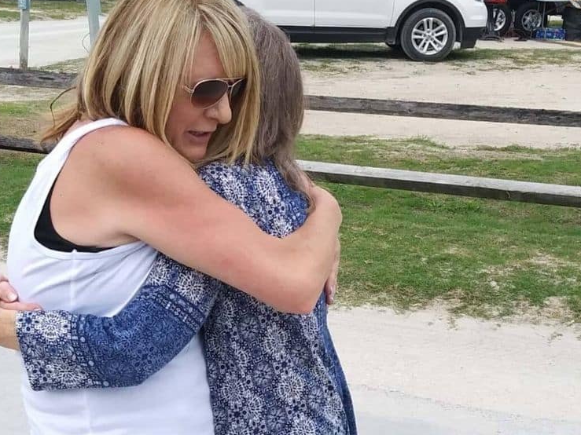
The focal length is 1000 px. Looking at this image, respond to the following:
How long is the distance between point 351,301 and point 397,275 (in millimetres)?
396

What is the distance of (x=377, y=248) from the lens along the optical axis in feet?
19.3

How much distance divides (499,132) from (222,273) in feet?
32.9

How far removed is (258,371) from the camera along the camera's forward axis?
1.61 meters

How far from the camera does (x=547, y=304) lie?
5110mm

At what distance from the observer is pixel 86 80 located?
5.17 ft

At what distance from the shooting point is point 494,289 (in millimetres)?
5274

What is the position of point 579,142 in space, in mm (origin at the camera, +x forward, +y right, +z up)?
(10674, 2993, 778)

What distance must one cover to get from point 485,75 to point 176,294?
1406 cm

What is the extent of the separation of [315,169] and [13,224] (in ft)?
18.0

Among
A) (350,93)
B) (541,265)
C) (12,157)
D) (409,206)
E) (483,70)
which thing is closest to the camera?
(541,265)

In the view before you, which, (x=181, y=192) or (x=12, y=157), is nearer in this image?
(x=181, y=192)

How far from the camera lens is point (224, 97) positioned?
1579 millimetres

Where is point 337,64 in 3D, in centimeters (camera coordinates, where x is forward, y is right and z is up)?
(1577, 73, 239)

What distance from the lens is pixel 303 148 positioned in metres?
9.47

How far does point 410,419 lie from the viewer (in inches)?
152

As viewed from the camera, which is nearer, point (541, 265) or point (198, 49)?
point (198, 49)

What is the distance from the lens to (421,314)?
502cm

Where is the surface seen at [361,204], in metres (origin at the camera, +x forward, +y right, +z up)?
(7.08, 0.49, 0.09)

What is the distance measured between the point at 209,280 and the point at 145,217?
147 millimetres

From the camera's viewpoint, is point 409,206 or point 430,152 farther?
point 430,152

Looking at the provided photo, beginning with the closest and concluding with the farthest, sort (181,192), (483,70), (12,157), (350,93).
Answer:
(181,192), (12,157), (350,93), (483,70)

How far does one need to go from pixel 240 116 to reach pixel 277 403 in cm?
47
